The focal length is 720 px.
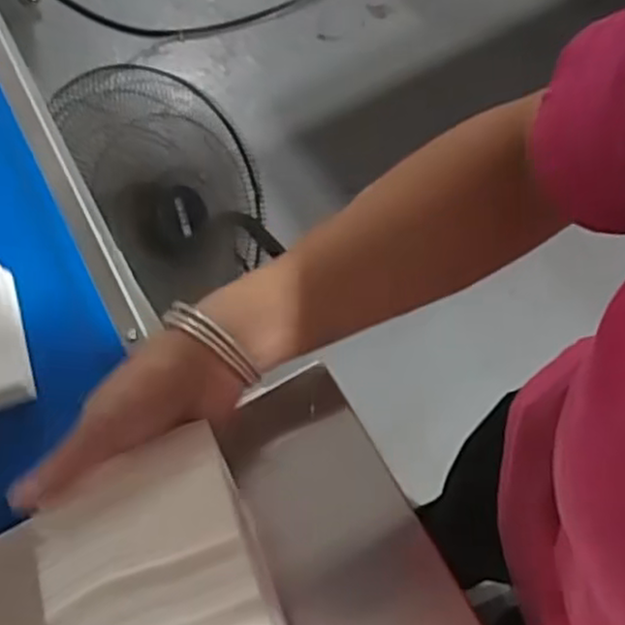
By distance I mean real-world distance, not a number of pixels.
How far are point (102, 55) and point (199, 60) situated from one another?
0.363 metres

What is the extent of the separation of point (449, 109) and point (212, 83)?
0.554 m

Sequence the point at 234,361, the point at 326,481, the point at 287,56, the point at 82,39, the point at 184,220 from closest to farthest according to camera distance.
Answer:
1. the point at 234,361
2. the point at 326,481
3. the point at 184,220
4. the point at 287,56
5. the point at 82,39

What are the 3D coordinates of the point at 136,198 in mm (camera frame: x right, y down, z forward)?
(-280, -182, 1126)

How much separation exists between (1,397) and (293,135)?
4.127 feet

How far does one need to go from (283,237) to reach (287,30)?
1.644 feet

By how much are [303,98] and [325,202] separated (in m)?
0.253

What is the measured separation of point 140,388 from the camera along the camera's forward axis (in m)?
0.366

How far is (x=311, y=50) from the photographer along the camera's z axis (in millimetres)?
1696

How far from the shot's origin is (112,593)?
0.346 meters

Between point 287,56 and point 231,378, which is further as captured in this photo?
point 287,56

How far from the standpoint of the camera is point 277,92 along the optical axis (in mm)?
1655

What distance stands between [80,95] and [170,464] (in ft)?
3.003

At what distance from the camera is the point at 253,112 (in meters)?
1.633

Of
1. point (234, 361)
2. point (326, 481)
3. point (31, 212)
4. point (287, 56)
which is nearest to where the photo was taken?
point (234, 361)

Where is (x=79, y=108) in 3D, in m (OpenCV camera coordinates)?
(-0.375, -0.330, 1.137)

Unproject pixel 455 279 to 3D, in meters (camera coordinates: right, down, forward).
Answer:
(0.083, -0.020, 0.421)

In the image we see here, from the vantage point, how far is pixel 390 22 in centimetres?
173.6

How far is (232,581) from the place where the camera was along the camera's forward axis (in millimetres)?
345

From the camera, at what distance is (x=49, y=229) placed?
0.552m

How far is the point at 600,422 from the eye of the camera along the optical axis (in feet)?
0.783

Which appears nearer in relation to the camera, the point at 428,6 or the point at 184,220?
the point at 184,220

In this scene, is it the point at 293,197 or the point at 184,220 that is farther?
the point at 293,197
